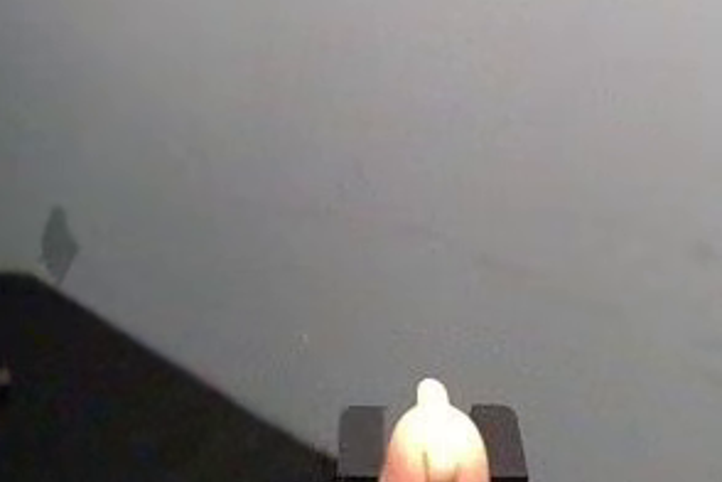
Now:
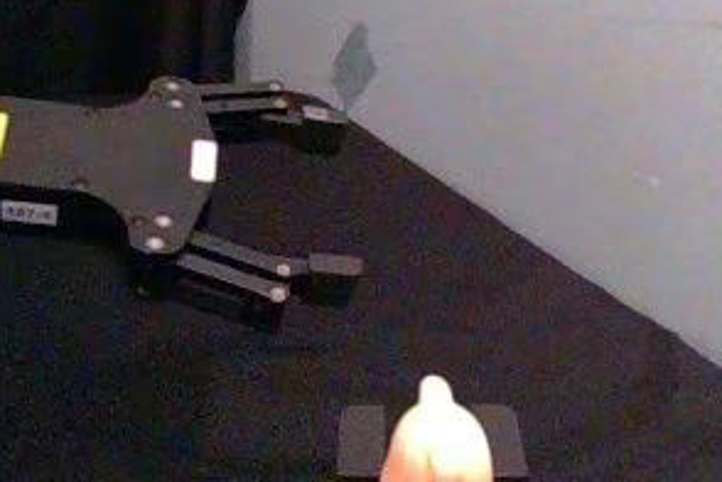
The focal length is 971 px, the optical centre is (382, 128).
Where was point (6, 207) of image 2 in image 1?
out of view
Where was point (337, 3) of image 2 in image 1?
[35, 187]
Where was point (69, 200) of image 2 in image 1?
out of view
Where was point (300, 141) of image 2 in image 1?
out of view
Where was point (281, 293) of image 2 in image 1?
out of view
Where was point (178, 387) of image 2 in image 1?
out of view
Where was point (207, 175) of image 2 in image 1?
out of view
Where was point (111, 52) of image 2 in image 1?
out of view
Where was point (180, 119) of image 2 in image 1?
out of view
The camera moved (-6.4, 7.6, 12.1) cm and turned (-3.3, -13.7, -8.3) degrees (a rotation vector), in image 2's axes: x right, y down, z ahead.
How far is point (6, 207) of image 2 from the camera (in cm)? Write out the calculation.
Same point in image 1: out of view, so can't triangulate
Depth by eye ~ 31.4 cm
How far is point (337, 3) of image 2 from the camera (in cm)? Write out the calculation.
Same point in image 1: (35, 187)
Lens distortion: small
With the camera's turn undone = (35, 187) rotated by (3.3, 13.7, 8.3) degrees = (279, 98)
Shift in y = 98 - 3 = 95 px
Pixels from centre = 98 - 128 = -30 px
Depth = (focal length * move down - pixels from centre * move ahead) / shift = (971 * 7.6 - (-30) * 12.1) / 95 = (7379.6 - (-363)) / 95 = 7742.6 / 95 = 81.5 cm
